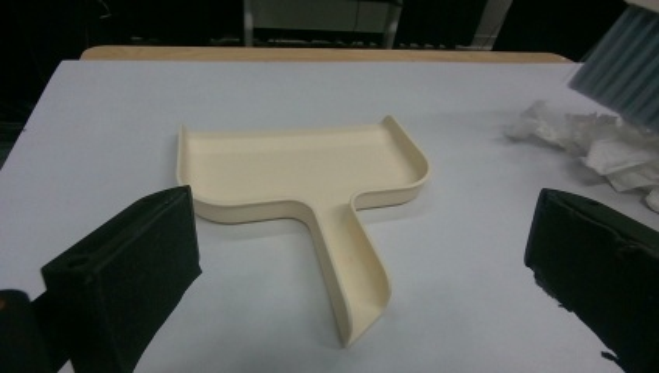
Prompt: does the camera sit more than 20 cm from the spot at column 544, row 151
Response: yes

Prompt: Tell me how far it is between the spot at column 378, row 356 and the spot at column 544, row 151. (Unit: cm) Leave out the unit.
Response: 27.1

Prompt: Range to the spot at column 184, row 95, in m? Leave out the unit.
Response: 0.310

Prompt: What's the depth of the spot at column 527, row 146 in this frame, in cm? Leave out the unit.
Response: 32.3

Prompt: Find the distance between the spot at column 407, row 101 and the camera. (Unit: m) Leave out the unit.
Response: 0.360

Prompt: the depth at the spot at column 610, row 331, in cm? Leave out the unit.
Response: 6.7

